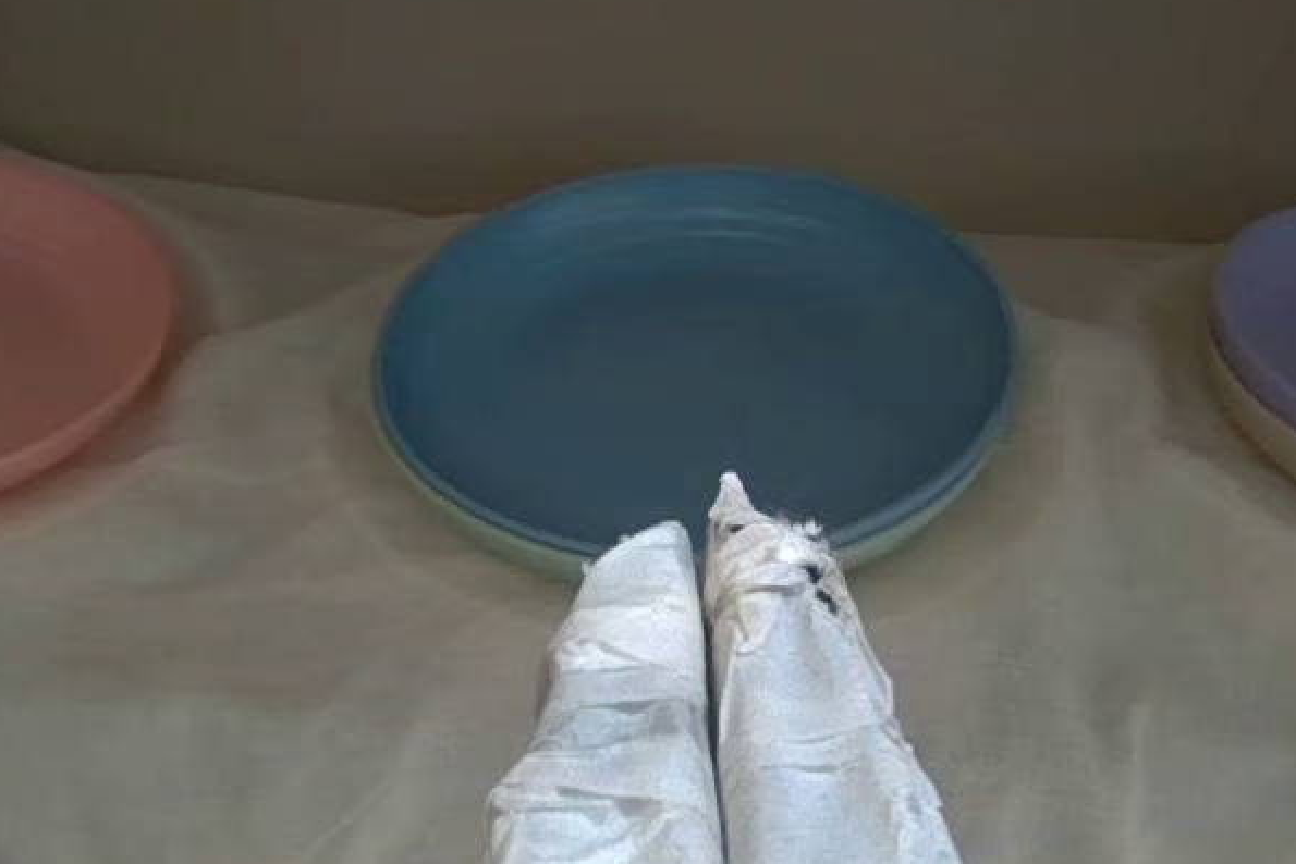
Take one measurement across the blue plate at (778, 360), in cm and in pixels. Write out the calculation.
True size ≈ 18.3 cm
Opposite edges: (375, 367), (1013, 357)
Size in the image = √((1013 − 375)² + (367 − 357)²) = 638 px
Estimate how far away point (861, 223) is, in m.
0.461
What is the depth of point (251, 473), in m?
0.399
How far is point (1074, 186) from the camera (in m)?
0.574
